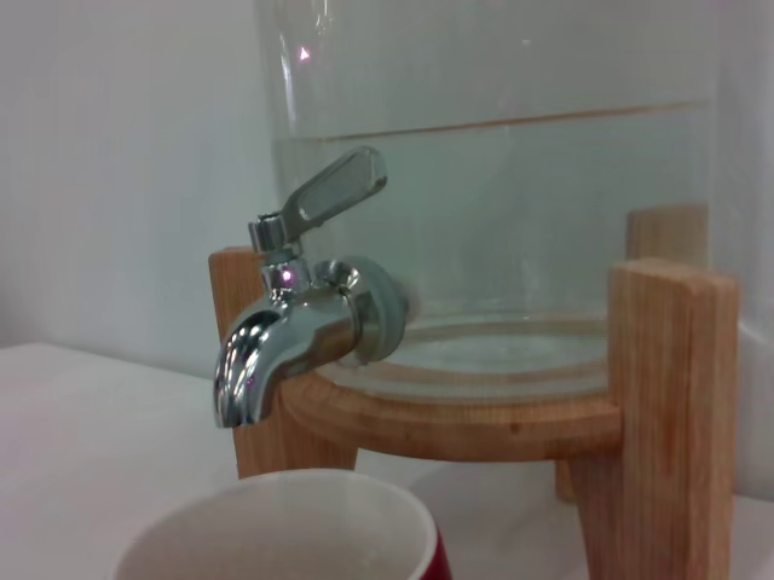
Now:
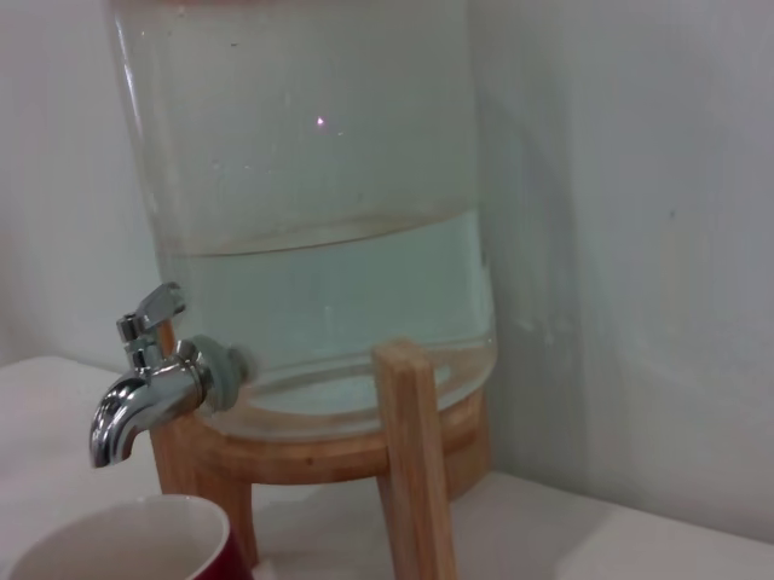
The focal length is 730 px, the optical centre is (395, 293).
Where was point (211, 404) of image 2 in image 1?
[360, 350]
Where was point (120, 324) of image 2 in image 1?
[254, 226]
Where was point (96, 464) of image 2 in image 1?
[224, 425]
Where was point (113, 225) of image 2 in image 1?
[126, 184]
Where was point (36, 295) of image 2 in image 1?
[23, 270]
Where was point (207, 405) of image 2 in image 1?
[354, 352]
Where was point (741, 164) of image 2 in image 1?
out of view
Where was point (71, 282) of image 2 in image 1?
[68, 253]
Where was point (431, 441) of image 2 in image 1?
[723, 396]
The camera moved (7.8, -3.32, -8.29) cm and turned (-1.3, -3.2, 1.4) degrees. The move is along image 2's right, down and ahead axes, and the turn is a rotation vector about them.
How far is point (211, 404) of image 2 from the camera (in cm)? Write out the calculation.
Match in image 1: (360, 350)
Lens distortion: small
Without the rotation = (360, 350) rotated by (1.3, 3.2, -1.4) degrees = (402, 334)
Shift in x = 402 - 211 = 191 px
Pixels from centre = 402 - 395 = 7 px
Depth = (focal length * move right - pixels from centre * move ahead) / shift = (730 * 7.8 - 7 * (-8.29)) / 191 = (5694 - (-58.03)) / 191 = 5752.03 / 191 = 30.1 cm
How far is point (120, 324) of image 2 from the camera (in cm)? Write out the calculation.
Match in image 1: (254, 226)
Lens distortion: small
Without the rotation = (254, 226) rotated by (1.3, 3.2, -1.4) degrees = (294, 213)
Shift in x = 294 - 120 = 174 px
Pixels from centre = 294 - 395 = -101 px
Depth = (focal length * move right - pixels from centre * move ahead) / shift = (730 * 7.8 - (-101) * (-8.29)) / 174 = (5694 - 837.29) / 174 = 4856.71 / 174 = 27.9 cm
